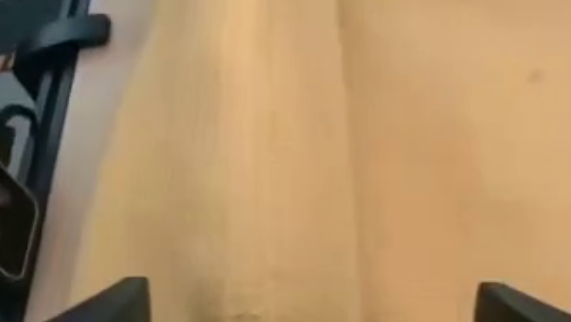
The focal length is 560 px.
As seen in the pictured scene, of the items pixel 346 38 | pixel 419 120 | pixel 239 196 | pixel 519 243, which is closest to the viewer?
pixel 239 196

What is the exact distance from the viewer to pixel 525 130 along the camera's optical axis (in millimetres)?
229

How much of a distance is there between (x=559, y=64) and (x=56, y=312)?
0.764ft

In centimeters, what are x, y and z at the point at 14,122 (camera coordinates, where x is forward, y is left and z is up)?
(28.8, 14.1, 2.0)

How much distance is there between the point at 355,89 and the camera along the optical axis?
26.2 centimetres

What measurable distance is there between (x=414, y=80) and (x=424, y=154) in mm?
45

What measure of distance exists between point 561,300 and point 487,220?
37 mm

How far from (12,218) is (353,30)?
0.602ft

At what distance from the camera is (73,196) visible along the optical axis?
249 mm

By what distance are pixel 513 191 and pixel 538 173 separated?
1.3 centimetres

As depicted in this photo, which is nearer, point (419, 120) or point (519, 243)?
point (519, 243)

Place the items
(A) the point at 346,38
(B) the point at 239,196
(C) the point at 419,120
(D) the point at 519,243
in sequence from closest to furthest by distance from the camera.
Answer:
(B) the point at 239,196, (D) the point at 519,243, (C) the point at 419,120, (A) the point at 346,38

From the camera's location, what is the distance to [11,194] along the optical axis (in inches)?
8.55

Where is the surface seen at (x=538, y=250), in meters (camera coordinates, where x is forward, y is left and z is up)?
(0.193, -0.087, -0.031)

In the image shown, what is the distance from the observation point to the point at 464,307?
0.18m

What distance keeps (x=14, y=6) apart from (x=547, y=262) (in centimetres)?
211.9

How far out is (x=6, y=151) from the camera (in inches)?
9.46

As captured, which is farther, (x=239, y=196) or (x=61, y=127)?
(x=61, y=127)

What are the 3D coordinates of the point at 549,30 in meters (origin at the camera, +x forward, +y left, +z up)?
(0.265, -0.120, 0.059)

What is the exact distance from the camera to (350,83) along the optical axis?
265mm

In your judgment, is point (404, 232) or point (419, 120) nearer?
point (404, 232)

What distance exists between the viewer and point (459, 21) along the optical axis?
0.919 ft

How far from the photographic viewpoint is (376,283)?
0.20 metres
